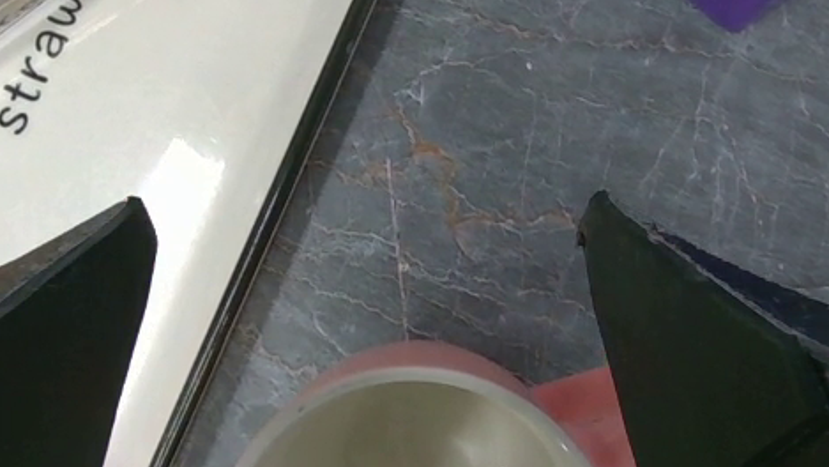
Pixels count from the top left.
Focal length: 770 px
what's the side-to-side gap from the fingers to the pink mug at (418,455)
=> Right by 1.5 cm.
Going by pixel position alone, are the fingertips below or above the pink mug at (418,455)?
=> Above.
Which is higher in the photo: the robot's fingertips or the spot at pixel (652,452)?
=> The robot's fingertips.
